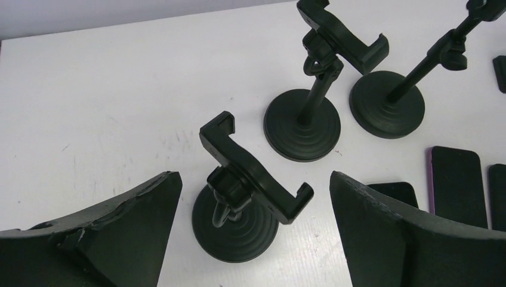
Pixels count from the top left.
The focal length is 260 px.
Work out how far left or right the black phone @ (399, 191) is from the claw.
Centering the tool tip on the black phone @ (399, 191) calls for a sideways translation of 19.8 cm to the right.
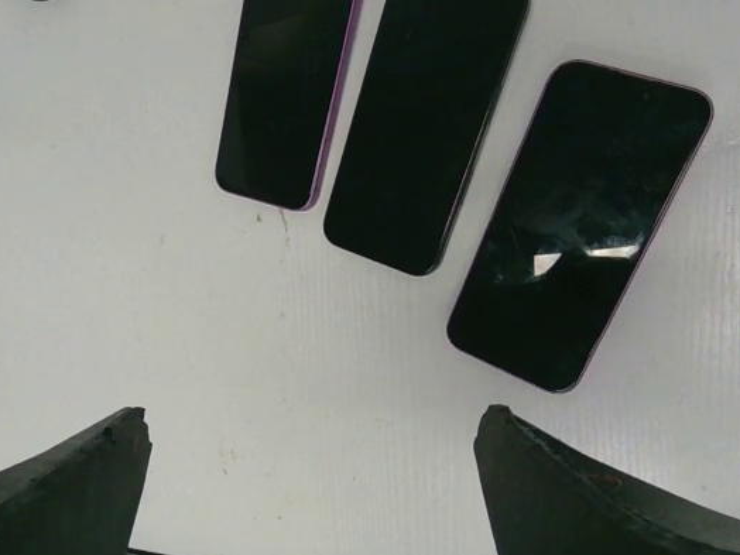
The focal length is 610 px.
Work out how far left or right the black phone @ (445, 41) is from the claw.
Centering the tool tip on the black phone @ (445, 41) calls for a sideways translation of 6.3 cm to the right.
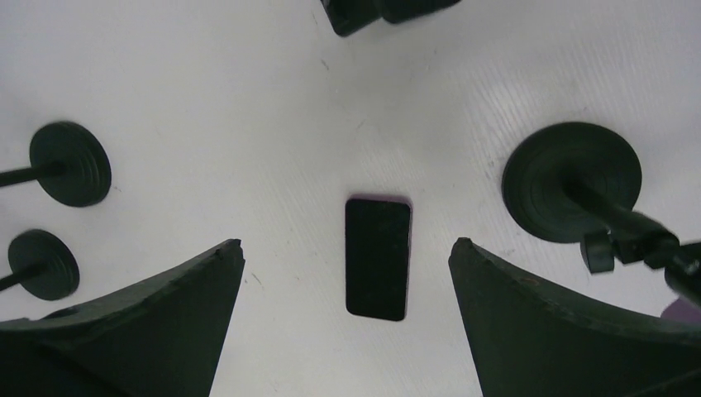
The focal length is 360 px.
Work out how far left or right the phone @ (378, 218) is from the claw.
Centering the tool tip on the phone @ (378, 218) calls for a sideways translation of 3.0 cm to the right.
